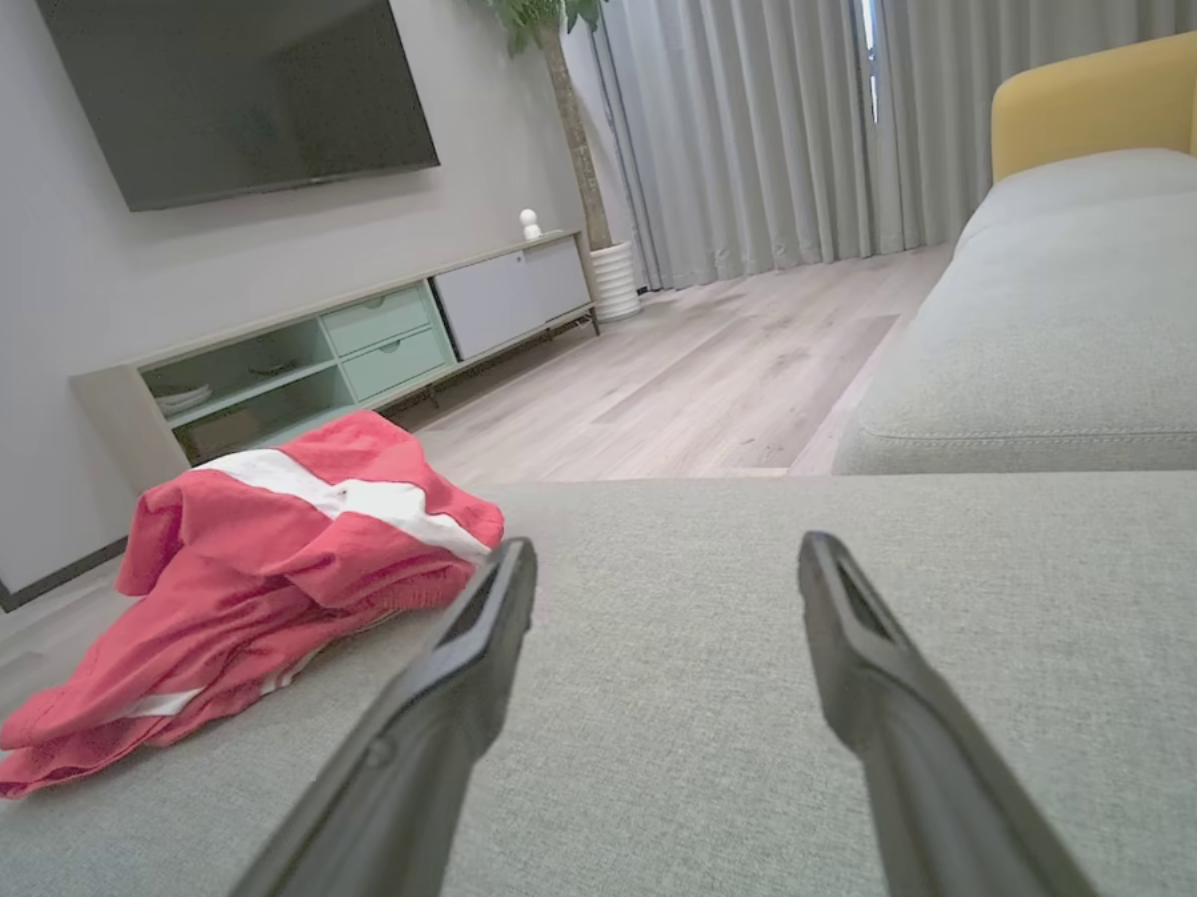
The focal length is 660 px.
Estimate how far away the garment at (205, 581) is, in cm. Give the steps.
Actual span ~ 12.7 cm
Edge pixels: (156, 487), (264, 693)
Span in the image = sqrt((264 - 156)**2 + (693 - 487)**2) = 233 px
Distance from the camera = focal length * actual span / span in the image = 660 * 12.7 / 233 = 36.0 cm
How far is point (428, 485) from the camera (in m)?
0.39
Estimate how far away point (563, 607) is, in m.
0.35
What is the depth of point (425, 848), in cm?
6.6
